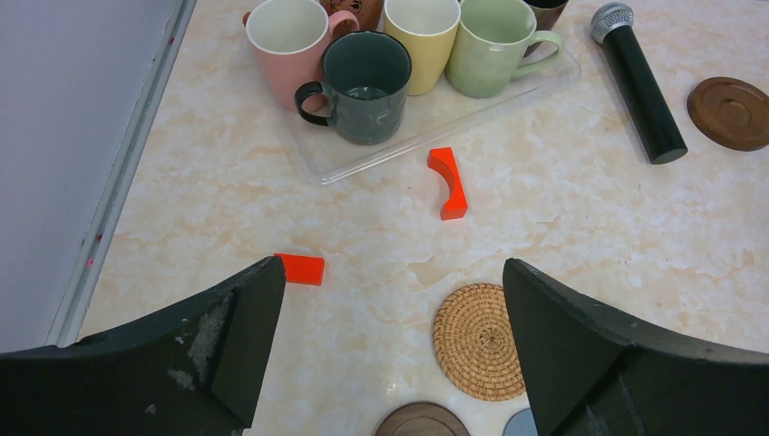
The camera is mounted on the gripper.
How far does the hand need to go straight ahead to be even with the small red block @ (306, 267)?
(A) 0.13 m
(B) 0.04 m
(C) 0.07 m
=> A
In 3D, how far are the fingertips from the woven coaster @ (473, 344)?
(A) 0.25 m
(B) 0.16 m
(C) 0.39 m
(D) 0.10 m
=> A
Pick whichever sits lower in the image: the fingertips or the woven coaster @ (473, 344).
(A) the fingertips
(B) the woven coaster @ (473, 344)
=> B
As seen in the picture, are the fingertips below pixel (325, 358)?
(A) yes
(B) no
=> B
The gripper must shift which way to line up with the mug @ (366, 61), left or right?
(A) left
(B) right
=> A
